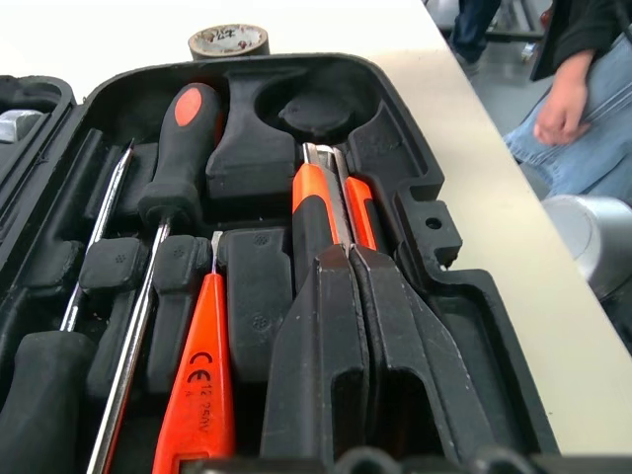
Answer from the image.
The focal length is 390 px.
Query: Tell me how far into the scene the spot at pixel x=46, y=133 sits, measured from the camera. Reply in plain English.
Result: About 6.3 inches from the camera.
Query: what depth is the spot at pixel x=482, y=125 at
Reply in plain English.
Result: I'd say 8.0 inches.
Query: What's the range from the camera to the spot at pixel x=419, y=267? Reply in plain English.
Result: Approximately 4.4 inches.
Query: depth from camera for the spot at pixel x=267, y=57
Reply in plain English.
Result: Roughly 7.5 inches.
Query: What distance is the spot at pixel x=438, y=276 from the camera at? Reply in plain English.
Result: It's roughly 4.2 inches from the lens.
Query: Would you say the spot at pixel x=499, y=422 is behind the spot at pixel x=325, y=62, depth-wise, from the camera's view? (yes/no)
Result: No.
